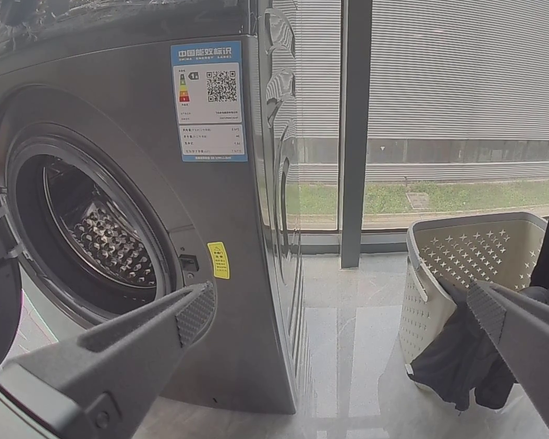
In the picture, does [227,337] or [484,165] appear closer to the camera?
[227,337]

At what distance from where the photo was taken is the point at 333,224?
1.046 m

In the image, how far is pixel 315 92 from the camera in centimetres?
78.8

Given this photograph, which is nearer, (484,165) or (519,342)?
(519,342)

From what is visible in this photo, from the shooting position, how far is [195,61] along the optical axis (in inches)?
8.43

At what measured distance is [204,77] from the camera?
0.221 metres

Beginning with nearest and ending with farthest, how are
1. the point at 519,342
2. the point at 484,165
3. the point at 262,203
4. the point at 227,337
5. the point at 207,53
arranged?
1. the point at 519,342
2. the point at 207,53
3. the point at 262,203
4. the point at 227,337
5. the point at 484,165

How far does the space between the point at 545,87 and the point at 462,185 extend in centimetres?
52.9

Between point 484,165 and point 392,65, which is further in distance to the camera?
point 484,165

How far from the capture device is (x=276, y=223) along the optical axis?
35.4cm

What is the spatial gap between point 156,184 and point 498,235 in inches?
29.37

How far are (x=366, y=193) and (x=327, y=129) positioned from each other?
0.989 ft

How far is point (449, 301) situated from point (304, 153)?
674 millimetres

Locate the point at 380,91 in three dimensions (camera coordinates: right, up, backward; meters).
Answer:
(0.341, 0.415, -0.774)

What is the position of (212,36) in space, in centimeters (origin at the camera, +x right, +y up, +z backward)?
(-6.0, 15.1, -20.0)

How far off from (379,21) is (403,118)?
34.2cm

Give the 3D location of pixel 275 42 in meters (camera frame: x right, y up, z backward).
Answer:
(-0.007, 0.210, -0.284)

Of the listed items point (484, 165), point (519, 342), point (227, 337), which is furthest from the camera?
point (484, 165)

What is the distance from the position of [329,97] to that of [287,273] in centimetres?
59.2

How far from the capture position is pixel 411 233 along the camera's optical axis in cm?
53.7

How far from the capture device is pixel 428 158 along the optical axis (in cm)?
87.1

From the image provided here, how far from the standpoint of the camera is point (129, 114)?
25.4cm

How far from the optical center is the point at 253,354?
437 millimetres
